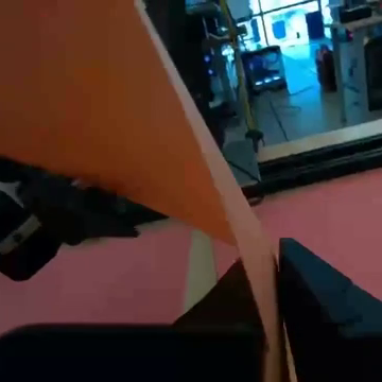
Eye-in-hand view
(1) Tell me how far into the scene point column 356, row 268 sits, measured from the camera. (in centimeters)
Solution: It's 31.0 centimeters away.
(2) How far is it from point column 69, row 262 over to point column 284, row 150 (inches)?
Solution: Around 14.9 inches, point to point.
